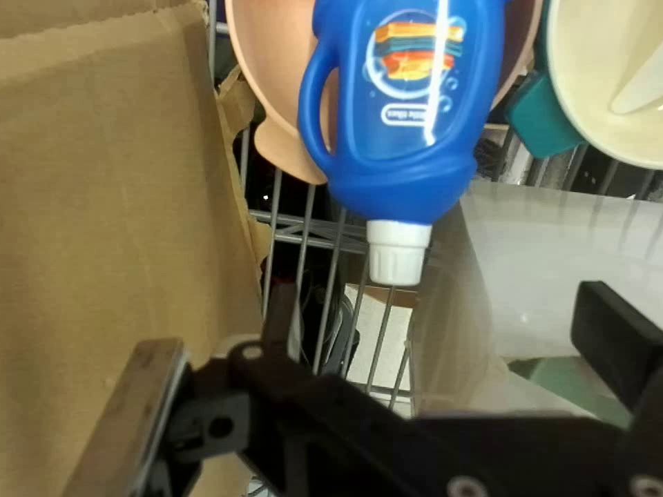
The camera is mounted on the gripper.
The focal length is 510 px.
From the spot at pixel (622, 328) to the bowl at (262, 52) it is one hundred seventy-four millimetres.
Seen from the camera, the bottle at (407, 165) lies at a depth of one hundred seventy-seven millimetres.
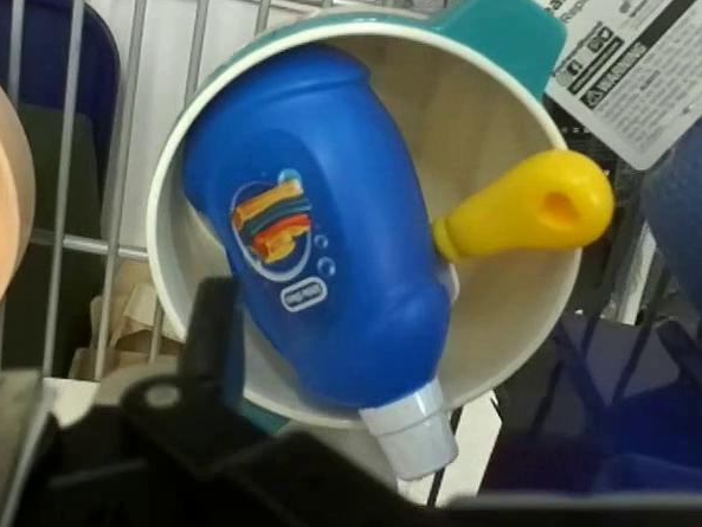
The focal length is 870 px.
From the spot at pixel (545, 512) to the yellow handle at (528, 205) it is one hundred forty-five millimetres.
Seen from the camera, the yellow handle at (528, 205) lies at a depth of two hundred thirty-four millimetres.
